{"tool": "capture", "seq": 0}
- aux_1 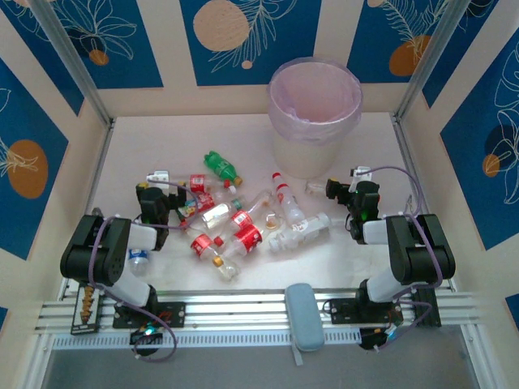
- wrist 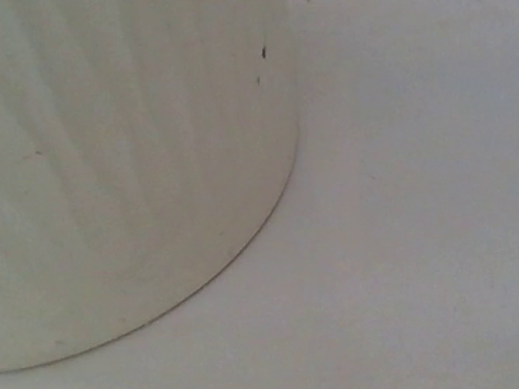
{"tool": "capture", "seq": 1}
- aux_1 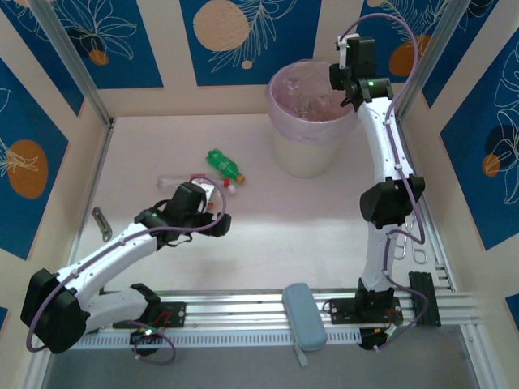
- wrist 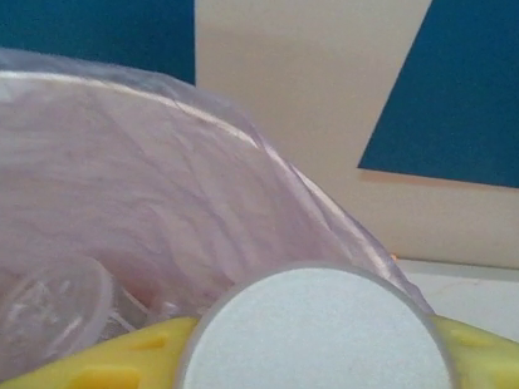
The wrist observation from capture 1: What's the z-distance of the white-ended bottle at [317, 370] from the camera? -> About 6.6 centimeters.
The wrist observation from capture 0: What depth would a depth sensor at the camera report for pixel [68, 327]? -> 18.1 centimeters.
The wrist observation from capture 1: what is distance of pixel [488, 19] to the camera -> Maybe 25.1 centimeters.
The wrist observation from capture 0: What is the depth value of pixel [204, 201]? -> It's roughly 17.9 centimeters from the lens.
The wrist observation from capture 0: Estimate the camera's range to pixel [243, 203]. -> About 19.8 centimeters.
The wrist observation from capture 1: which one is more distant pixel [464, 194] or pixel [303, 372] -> The more distant is pixel [464, 194].
